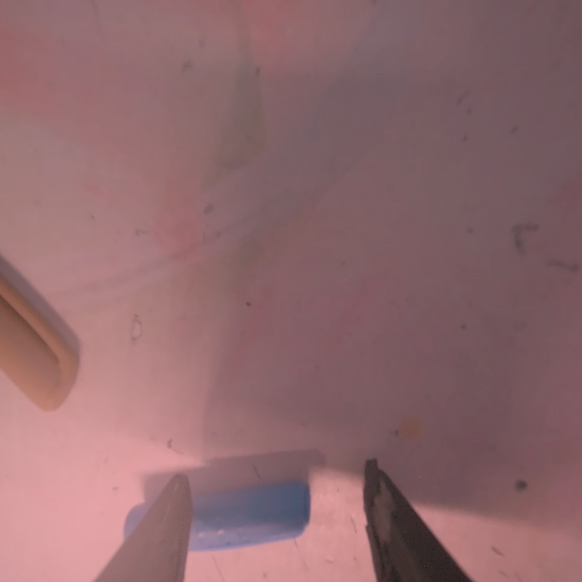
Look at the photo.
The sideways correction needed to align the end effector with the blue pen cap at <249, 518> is 6 mm to the left.
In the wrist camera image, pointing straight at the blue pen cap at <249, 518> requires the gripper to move down.
